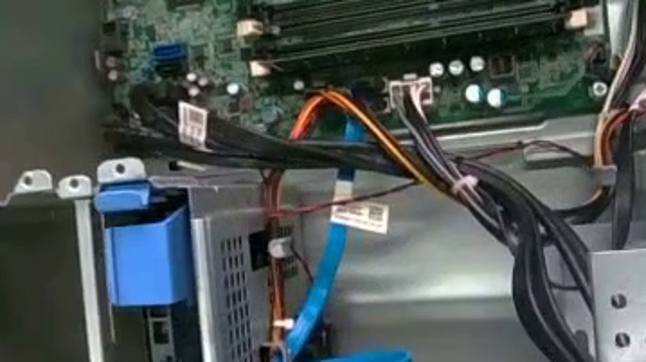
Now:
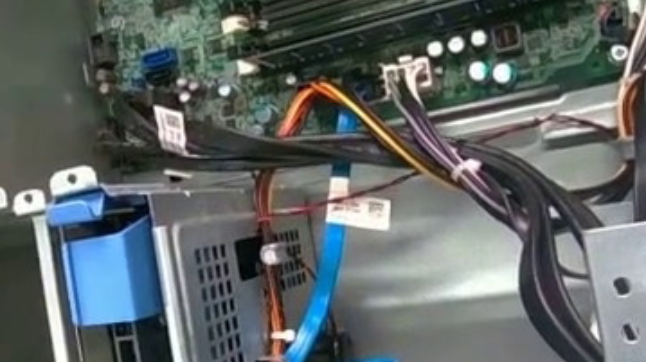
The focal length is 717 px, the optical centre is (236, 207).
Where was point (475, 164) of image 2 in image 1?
[473, 180]
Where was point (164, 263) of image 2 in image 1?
[199, 253]
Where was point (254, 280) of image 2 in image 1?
[261, 270]
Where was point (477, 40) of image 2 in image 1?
[476, 65]
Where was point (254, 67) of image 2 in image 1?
[266, 70]
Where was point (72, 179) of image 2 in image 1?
[120, 169]
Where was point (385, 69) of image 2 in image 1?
[391, 84]
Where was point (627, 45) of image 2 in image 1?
[607, 83]
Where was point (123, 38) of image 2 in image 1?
[133, 28]
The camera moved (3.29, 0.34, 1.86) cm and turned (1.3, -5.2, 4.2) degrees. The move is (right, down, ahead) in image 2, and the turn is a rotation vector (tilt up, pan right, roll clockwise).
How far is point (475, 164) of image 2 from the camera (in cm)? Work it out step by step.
Match in image 1: (473, 180)
Lens distortion: small
Without the rotation = (473, 180) rotated by (-1.3, 5.2, -4.2) degrees = (545, 175)
Parallax in x = 545 - 475 = 70 px
Pixels from centre = 545 - 236 = 309 px
Depth = (focal length × move right - pixels from centre × move ahead) / parallax = (717 × 3.29 - 309 × 1.86) / 70 = (2358.93 - 574.74) / 70 = 1784.19 / 70 = 25.5 cm
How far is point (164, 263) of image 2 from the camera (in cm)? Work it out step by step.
Match in image 1: (199, 253)
Lens distortion: small
Without the rotation = (199, 253) rotated by (-1.3, 5.2, -4.2) degrees = (268, 270)
Parallax in x = 268 - 164 = 104 px
Pixels from centre = 268 - 236 = 32 px
Depth = (focal length × move right - pixels from centre × move ahead) / parallax = (717 × 3.29 - 32 × 1.86) / 104 = (2358.93 - 59.52) / 104 = 2299.41 / 104 = 22.1 cm
